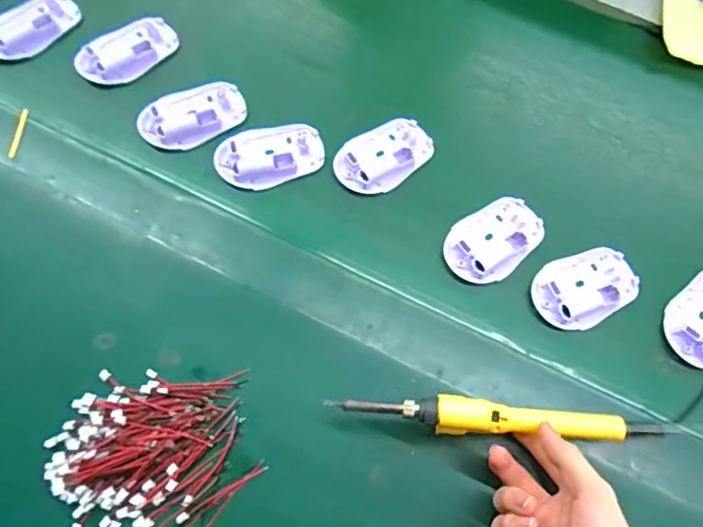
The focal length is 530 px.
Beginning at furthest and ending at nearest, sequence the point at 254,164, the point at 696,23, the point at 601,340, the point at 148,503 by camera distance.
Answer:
the point at 696,23 → the point at 254,164 → the point at 601,340 → the point at 148,503

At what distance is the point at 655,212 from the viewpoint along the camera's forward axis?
1.581 feet

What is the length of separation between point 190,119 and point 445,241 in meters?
0.260

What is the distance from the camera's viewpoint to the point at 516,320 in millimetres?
449

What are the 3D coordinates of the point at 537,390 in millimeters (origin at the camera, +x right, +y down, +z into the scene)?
(149, 101, 419)

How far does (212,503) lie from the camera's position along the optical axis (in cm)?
39.5

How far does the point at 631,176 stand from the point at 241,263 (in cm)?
37.1

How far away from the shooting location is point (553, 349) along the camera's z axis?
440 millimetres

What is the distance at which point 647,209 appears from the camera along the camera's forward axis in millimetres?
484

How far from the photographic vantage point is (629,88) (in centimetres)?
52.4

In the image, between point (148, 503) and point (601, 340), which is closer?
point (148, 503)

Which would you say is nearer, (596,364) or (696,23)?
(596,364)

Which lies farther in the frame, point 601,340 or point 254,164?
point 254,164

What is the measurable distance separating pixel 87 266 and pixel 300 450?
0.236m

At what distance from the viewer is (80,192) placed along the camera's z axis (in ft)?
1.594

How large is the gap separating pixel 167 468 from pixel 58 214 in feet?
0.778

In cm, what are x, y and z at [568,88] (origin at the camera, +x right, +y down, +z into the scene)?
(22.1, -17.7, 52.9)

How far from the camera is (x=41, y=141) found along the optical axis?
499 millimetres

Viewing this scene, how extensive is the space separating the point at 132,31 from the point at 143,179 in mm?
159

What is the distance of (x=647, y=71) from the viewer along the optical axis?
534 millimetres

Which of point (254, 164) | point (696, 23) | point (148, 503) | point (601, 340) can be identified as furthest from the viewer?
point (696, 23)

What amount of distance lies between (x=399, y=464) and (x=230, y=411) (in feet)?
0.446

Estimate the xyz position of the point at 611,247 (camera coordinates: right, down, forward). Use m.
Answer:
(0.234, -0.015, 0.466)
